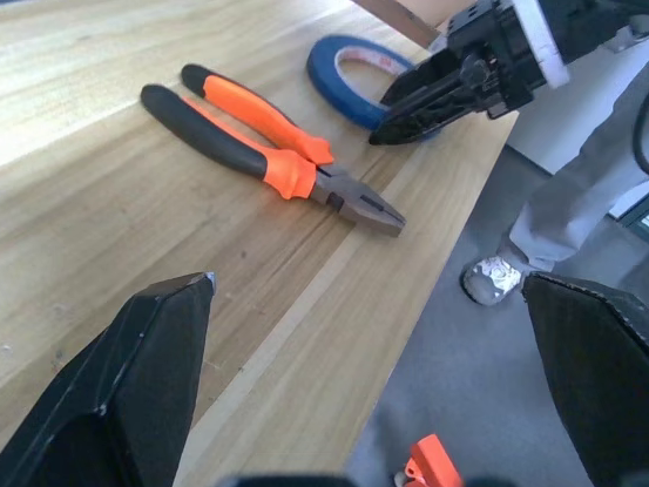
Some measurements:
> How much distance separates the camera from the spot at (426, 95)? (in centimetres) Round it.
about 29 centimetres
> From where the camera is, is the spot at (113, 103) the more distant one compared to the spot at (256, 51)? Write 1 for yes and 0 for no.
0
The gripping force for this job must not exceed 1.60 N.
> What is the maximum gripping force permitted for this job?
1.60 N
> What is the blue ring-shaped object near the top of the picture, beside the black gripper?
It is a roll of blue tape.
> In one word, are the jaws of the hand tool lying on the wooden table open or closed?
Closed
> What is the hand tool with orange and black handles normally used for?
Gripping, bending and cutting wire
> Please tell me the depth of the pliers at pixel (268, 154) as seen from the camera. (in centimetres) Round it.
about 24 centimetres
